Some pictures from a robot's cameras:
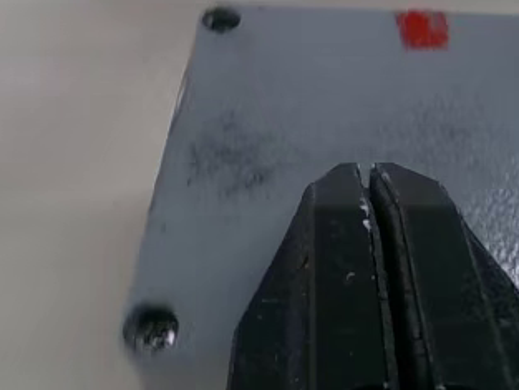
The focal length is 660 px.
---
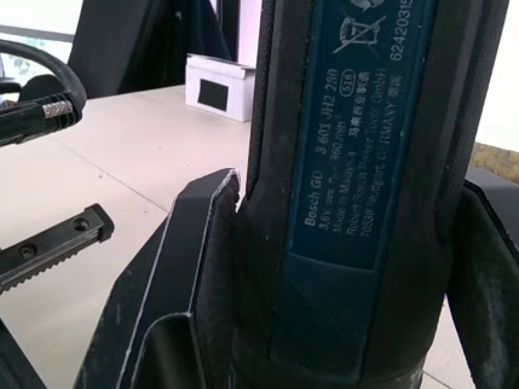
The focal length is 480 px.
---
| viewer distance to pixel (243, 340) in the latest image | 8.6 cm |
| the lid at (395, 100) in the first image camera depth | 11.4 cm |
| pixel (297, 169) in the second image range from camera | 7.0 cm |
